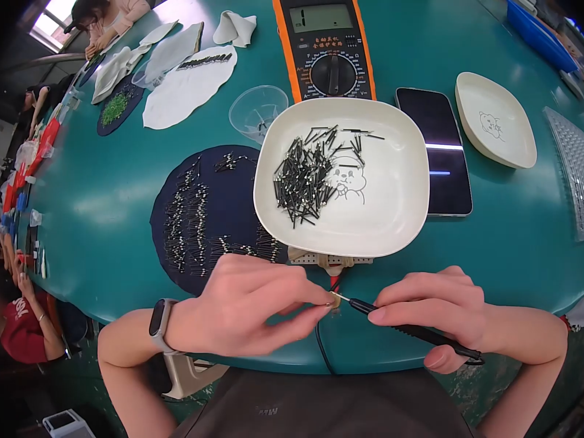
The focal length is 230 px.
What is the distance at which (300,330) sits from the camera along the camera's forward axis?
0.151 m

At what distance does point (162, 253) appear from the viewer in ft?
0.847

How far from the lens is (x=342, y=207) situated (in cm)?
19.6

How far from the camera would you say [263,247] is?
0.238 meters

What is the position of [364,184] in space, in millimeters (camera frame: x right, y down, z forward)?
(66, -32, 196)

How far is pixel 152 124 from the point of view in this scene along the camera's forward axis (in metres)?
0.307

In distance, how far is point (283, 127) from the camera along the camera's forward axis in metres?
0.205

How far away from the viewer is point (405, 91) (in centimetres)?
22.5

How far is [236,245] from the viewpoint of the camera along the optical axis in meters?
0.242

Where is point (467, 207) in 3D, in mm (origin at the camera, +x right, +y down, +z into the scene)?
(195, -17, 195)

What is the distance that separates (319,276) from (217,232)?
0.407ft

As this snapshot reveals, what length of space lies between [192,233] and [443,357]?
27.2 centimetres

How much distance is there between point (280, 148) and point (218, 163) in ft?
0.317

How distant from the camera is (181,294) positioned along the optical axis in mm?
249

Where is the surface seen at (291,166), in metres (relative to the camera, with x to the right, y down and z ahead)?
(-0.001, -0.051, 0.212)
